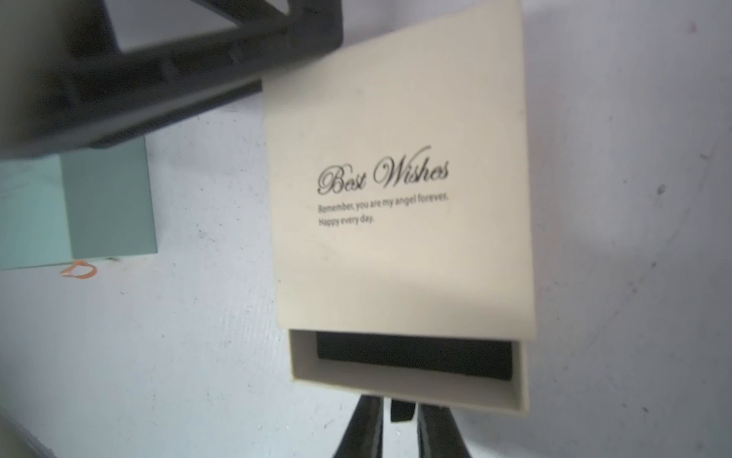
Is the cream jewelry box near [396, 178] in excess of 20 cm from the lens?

no

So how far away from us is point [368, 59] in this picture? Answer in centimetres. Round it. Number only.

8

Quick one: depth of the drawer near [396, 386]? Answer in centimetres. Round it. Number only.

8

